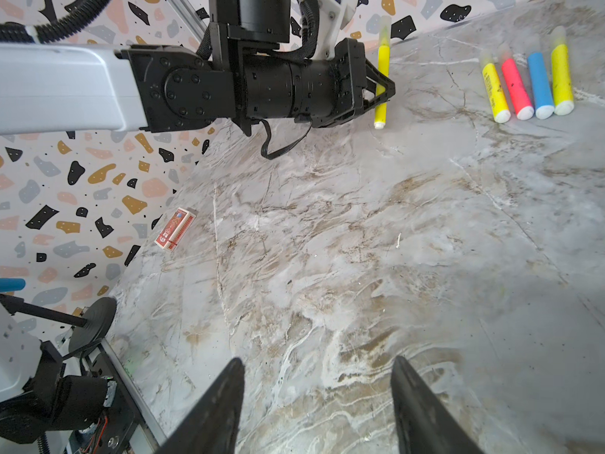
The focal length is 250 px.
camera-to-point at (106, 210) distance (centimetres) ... 66
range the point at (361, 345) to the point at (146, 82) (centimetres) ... 29
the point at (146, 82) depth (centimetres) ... 20
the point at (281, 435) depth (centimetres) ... 26
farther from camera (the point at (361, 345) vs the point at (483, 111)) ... point at (483, 111)
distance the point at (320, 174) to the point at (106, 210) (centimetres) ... 56
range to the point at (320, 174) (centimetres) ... 42
